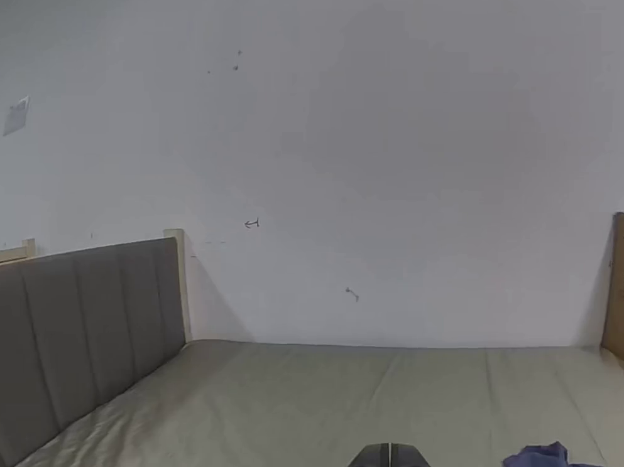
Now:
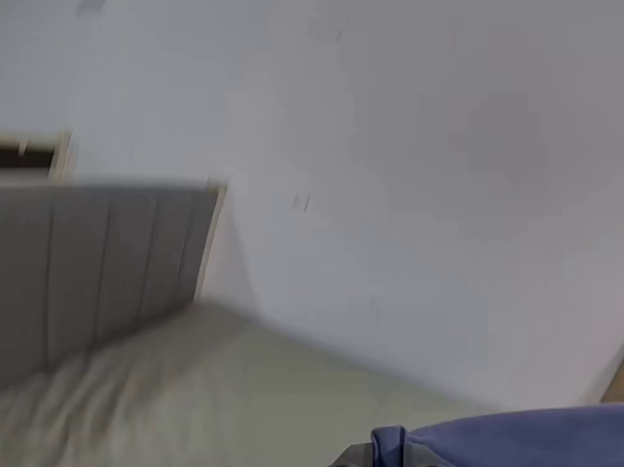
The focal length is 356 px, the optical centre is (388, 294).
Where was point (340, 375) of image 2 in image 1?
[338, 365]
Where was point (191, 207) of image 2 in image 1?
[153, 259]
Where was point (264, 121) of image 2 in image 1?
[196, 162]
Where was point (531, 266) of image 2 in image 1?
[483, 201]
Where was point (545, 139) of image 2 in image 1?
[452, 82]
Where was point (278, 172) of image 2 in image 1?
[222, 202]
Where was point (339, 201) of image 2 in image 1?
[284, 207]
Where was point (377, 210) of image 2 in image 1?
[322, 202]
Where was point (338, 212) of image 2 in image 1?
[287, 217]
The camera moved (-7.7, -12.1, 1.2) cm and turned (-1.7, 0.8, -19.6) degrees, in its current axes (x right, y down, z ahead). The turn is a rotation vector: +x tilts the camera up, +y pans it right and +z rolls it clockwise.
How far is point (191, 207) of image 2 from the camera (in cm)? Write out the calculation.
Same point in image 1: (153, 259)
Lens distortion: too large to triangulate
Depth ≈ 87.3 cm
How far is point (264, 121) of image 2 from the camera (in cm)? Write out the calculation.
Same point in image 1: (196, 162)
Lens distortion: too large to triangulate
Depth ≈ 100.1 cm
